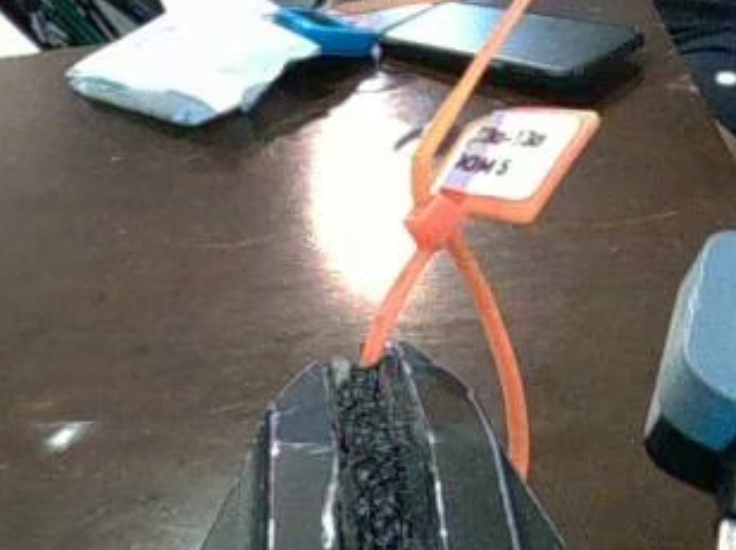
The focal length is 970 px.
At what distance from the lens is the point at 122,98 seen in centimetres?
59.3

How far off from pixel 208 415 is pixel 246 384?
0.068ft

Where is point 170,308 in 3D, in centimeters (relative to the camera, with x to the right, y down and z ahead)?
(-8.9, 1.5, 42.7)

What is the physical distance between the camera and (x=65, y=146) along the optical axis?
575 mm

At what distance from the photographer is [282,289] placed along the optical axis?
42.9 cm

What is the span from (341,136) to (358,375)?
0.449 m

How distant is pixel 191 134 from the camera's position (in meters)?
0.566

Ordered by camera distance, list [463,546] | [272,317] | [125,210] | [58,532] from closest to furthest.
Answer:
[463,546] < [58,532] < [272,317] < [125,210]

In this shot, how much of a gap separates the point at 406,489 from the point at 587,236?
14.49 inches

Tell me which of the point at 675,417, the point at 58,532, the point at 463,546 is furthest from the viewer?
the point at 58,532

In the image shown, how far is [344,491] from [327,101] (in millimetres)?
512

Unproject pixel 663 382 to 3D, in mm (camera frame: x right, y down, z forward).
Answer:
(55, 20, 191)

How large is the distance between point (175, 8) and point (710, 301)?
1.746 ft

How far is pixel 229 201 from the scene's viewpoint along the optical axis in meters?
0.498

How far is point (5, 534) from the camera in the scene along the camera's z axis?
1.075 feet

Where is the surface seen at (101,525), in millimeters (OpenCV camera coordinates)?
(-92, 87, 327)

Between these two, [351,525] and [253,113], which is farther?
[253,113]

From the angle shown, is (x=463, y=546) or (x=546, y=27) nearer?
(x=463, y=546)

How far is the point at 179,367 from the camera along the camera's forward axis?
15.40 inches

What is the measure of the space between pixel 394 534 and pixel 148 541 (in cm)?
26.2

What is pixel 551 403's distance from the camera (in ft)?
1.161

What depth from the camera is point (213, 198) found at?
50.2cm

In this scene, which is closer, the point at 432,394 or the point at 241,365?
the point at 432,394
